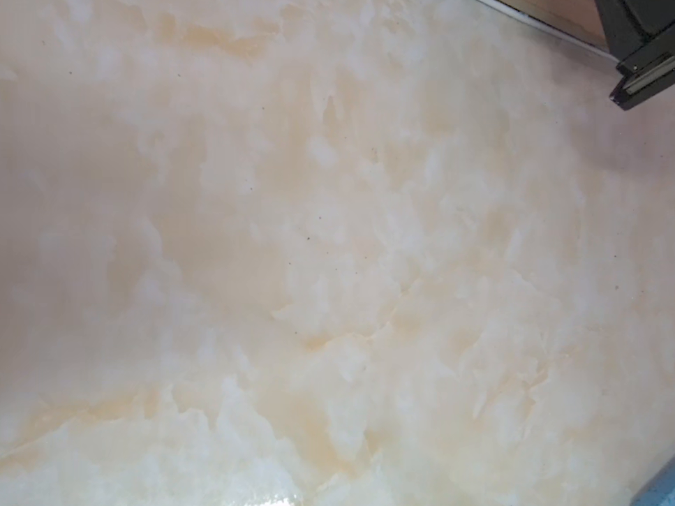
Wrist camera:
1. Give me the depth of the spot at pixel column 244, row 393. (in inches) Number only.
7.7
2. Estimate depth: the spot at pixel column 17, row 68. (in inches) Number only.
5.9
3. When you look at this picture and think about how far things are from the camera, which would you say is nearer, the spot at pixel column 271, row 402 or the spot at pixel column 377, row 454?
spot at pixel column 271, row 402
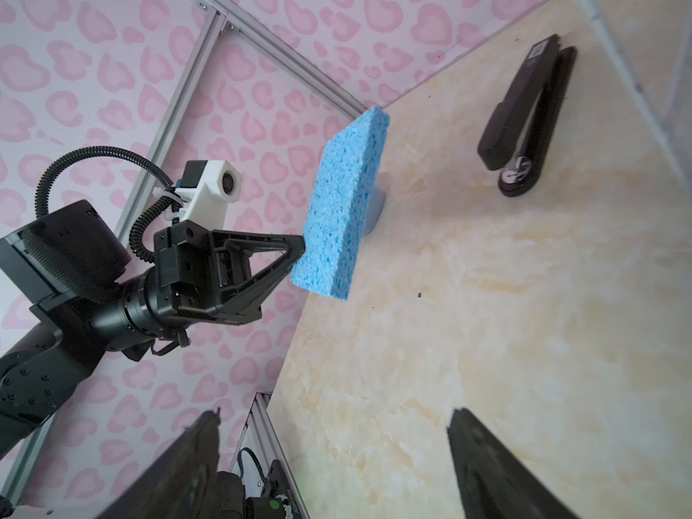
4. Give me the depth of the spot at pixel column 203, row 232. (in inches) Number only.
9.2
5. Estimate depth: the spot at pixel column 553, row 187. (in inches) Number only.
11.3
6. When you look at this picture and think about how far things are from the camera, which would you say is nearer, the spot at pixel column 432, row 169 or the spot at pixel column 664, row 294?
spot at pixel column 664, row 294
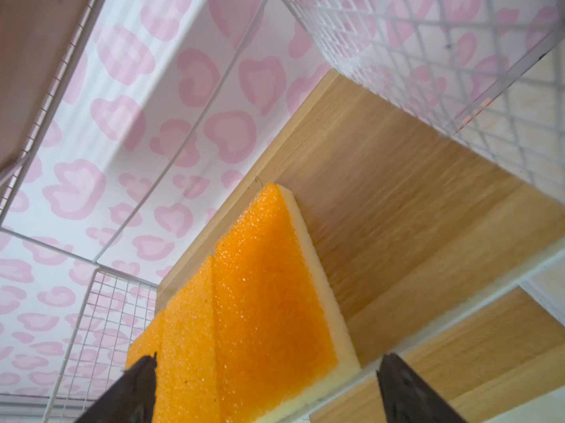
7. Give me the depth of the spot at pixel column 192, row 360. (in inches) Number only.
6.2
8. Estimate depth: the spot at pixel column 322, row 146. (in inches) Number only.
7.4
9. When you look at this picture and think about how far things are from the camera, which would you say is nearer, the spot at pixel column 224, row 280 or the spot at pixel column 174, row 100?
spot at pixel column 224, row 280
